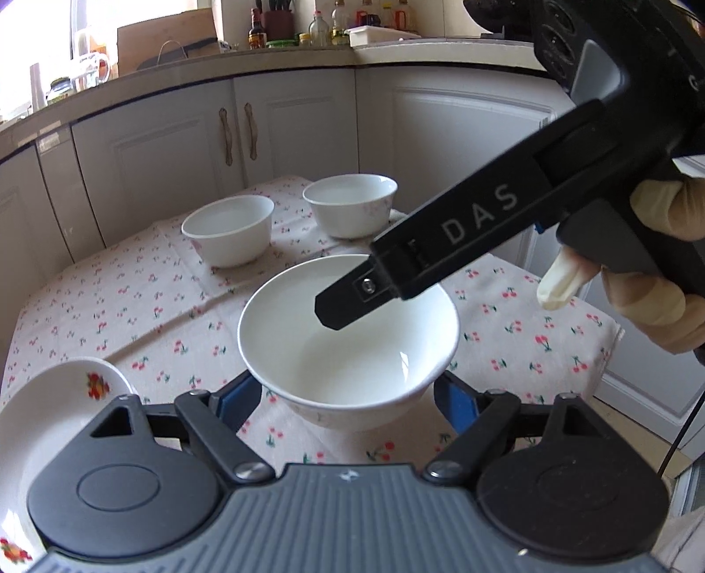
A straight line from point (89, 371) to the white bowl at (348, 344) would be 19.4 cm long.
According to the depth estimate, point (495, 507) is 4.6 cm from the camera.
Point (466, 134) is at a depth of 66.1 cm.
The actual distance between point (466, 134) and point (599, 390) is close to 71.7 cm.
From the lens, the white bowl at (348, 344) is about 18.6 cm away.
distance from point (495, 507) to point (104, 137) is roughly 77.7 cm
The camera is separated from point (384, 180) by 39.3 cm.
